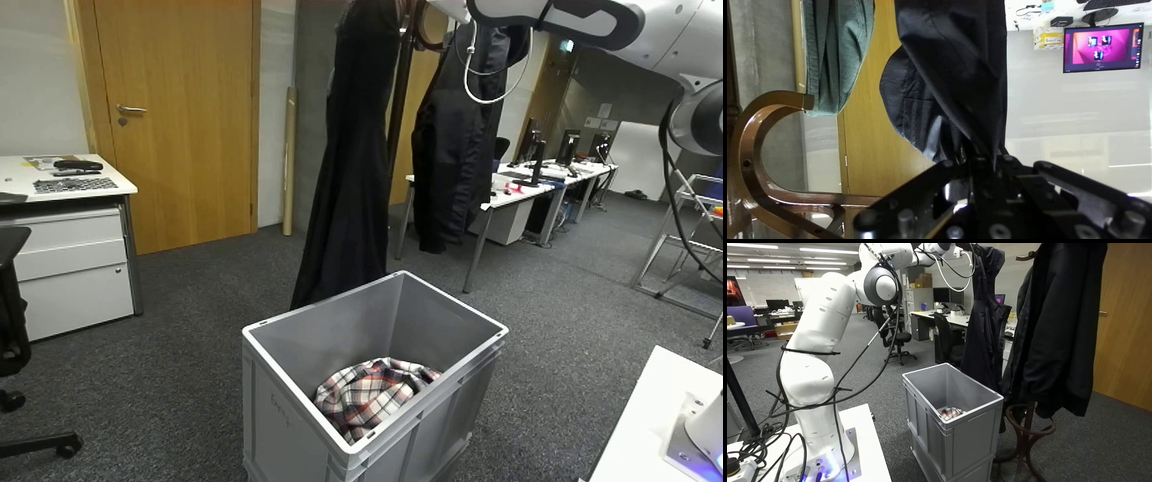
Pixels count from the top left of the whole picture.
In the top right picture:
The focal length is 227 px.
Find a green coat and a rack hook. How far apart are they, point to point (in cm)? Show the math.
Green coat: pixel (836, 56), depth ≈ 38.7 cm
Rack hook: pixel (777, 99), depth ≈ 26.1 cm
Gap in the image plane ≈ 8.6 cm
Depth gap = 38.7 − 26.1 = 12.6 cm
Total distance = √(gap in the image plane² + depth gap²) = √(8.6² + 12.6²) = 15.3 cm
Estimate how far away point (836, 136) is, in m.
2.187
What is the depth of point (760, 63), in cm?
171.9
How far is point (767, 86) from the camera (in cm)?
177.4
